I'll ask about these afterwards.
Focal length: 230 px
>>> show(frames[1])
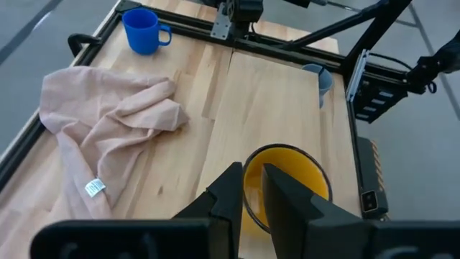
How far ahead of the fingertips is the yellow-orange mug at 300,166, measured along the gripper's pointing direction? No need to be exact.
Roughly 7 inches

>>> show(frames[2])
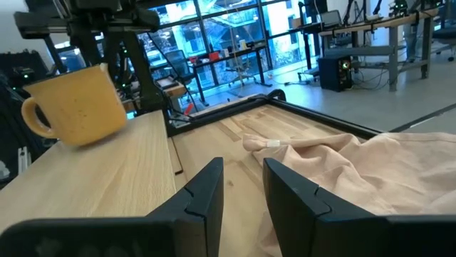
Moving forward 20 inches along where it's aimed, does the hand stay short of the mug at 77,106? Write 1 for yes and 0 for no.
0

